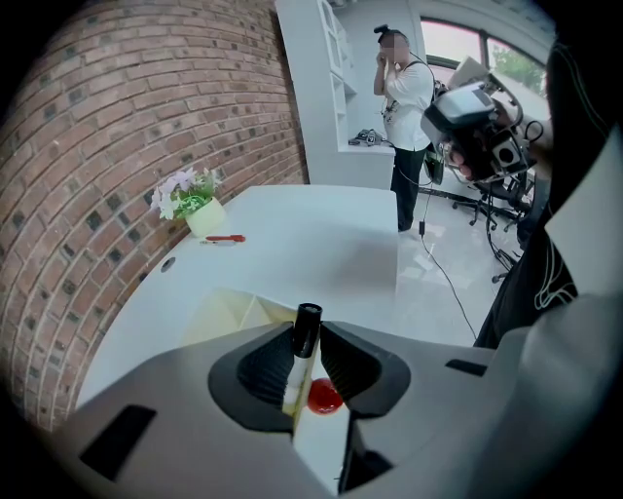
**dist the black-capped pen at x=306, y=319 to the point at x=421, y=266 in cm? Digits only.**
130.3

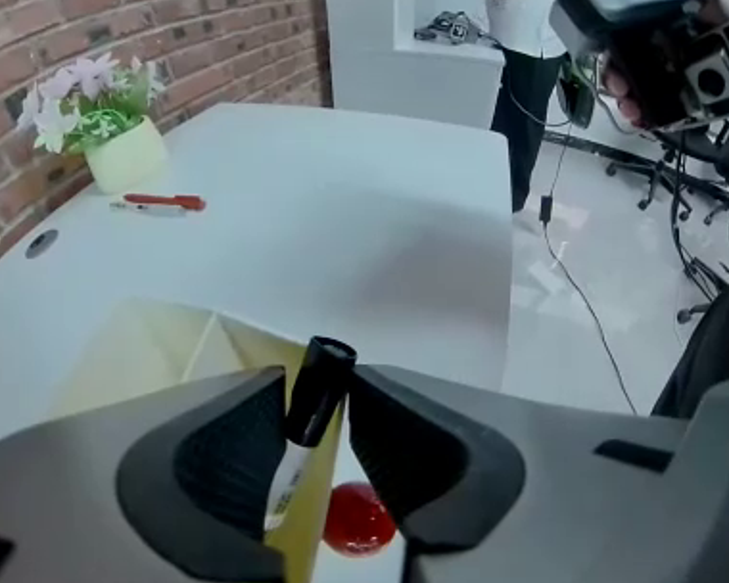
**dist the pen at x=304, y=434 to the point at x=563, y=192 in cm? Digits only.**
198.9

